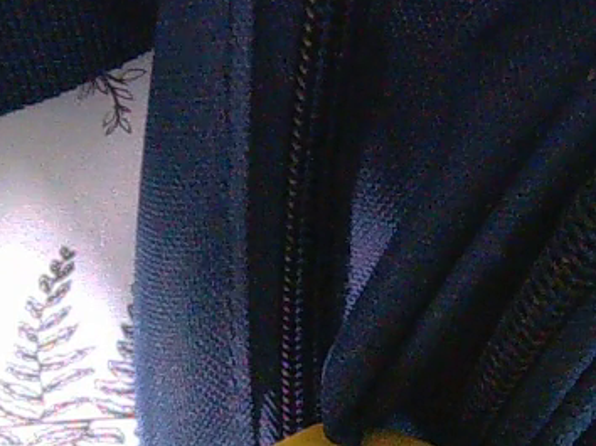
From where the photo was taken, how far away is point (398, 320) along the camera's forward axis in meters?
0.077

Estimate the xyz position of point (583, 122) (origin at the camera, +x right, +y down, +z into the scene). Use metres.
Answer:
(0.028, -0.010, 0.063)

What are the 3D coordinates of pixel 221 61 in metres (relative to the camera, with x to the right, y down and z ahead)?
(-0.009, -0.020, 0.082)

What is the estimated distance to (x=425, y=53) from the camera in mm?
79

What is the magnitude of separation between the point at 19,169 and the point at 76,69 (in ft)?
0.055

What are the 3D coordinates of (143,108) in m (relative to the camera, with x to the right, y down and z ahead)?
(-0.024, -0.018, 0.105)

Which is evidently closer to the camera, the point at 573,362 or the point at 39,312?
the point at 573,362

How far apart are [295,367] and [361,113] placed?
37 mm

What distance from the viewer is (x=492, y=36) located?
0.073 meters

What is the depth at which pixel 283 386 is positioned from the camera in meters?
0.094

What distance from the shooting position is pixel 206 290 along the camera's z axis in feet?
0.304

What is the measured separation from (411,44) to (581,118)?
2.5cm

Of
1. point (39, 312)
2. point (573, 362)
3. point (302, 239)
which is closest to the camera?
point (573, 362)

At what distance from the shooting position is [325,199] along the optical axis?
0.290ft

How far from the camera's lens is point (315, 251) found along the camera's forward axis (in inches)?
3.54

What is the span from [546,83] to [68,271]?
80 mm

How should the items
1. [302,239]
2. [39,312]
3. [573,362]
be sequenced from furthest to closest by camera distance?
[39,312]
[302,239]
[573,362]

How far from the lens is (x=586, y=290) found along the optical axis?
65mm

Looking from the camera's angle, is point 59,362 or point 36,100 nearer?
point 36,100

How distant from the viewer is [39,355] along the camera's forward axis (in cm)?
11.4

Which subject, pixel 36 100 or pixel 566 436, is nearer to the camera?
pixel 566 436
